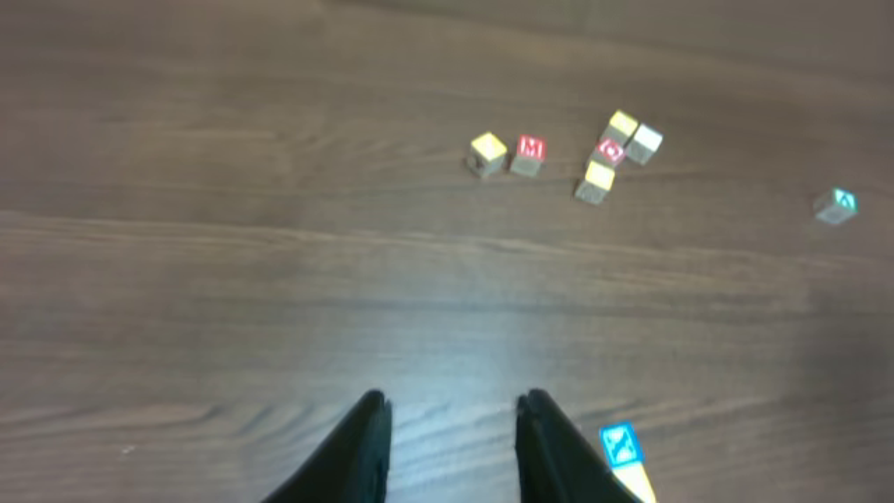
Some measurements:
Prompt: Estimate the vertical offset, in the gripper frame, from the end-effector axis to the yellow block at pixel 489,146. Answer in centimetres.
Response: Down by 4.1 cm.

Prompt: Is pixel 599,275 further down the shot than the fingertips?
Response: No.

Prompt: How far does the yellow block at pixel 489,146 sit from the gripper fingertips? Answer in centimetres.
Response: 42.5 cm.

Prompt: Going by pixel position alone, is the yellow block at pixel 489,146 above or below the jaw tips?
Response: Above.

